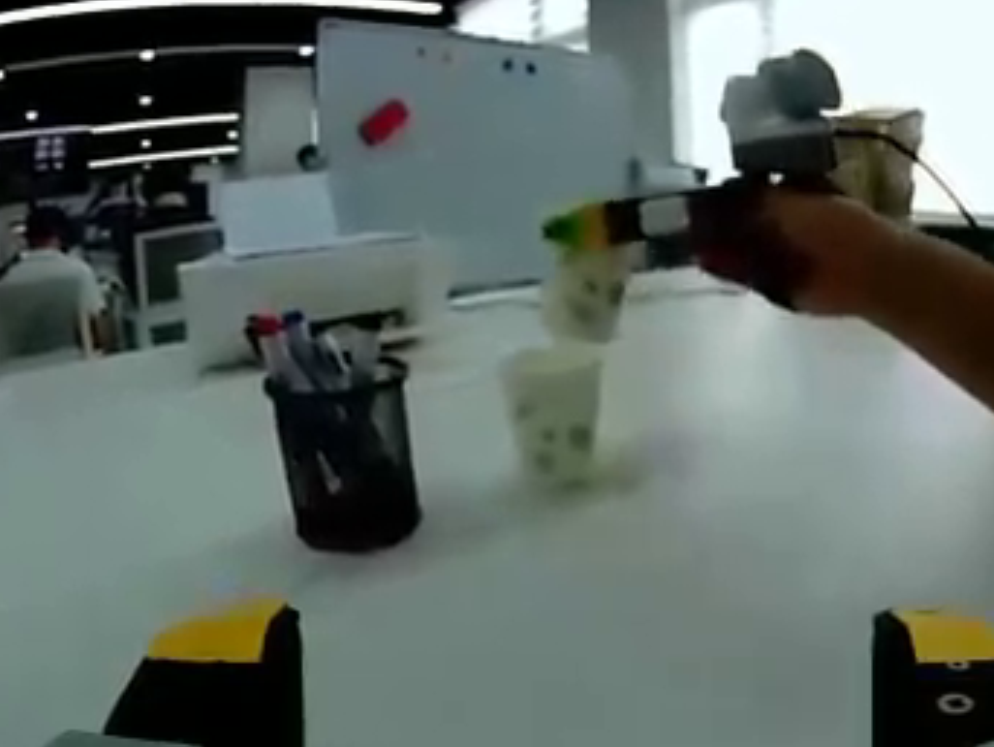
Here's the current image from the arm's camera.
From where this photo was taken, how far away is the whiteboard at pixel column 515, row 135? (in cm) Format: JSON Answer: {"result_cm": 142.2}
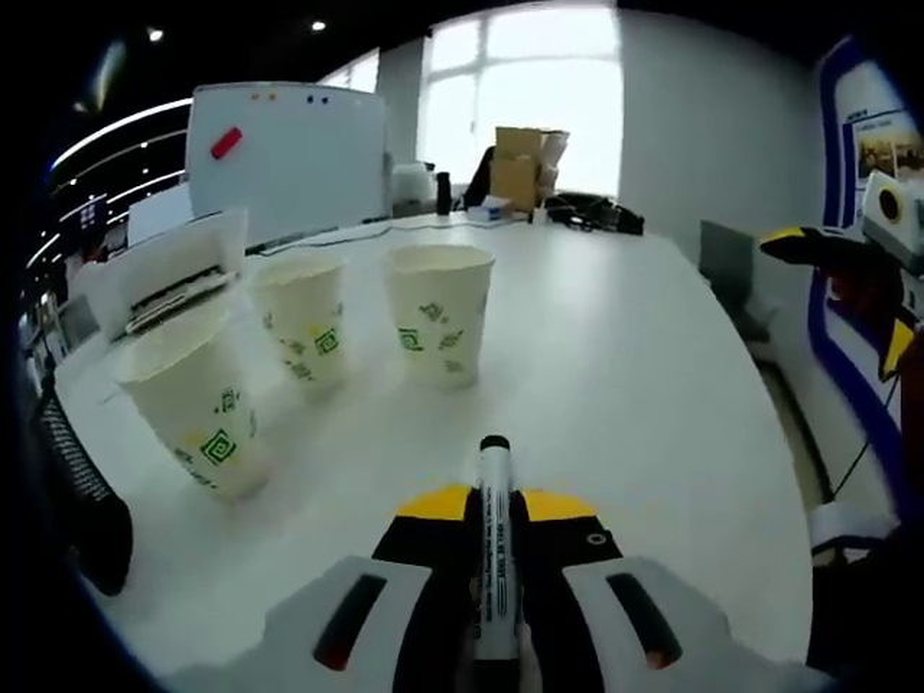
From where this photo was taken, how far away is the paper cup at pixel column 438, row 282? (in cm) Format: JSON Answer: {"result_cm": 15.5}
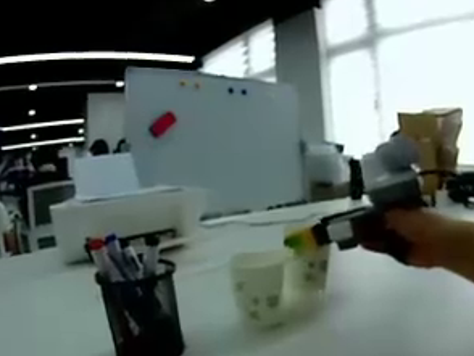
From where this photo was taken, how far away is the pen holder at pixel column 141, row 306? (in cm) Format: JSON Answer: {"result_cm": 30.9}
